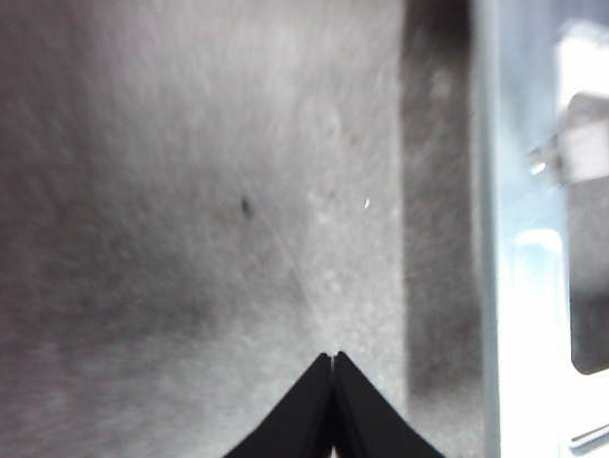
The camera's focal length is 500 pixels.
the grey table at 193,200 depth estimate - 139 mm.
the surface at 278,315 or the surface at 452,222 farther away - The surface at 452,222.
the surface at 506,381 depth from viewpoint - 133 mm.
nearest pick (the surface at 473,168, the surface at 67,35) - The surface at 67,35.
nearer to lens (the surface at 343,79 / the surface at 65,79) - The surface at 65,79.
range the surface at 67,35 to the grey table at 193,200 - 48 mm.
